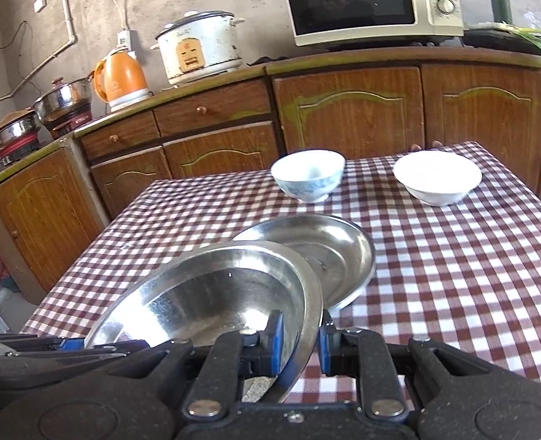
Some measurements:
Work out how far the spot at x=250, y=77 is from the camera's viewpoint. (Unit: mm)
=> 771mm
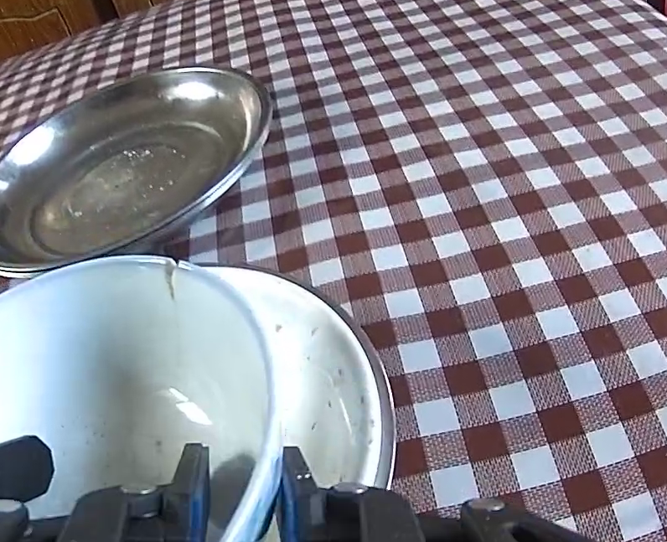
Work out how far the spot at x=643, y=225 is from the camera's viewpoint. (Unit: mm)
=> 282mm
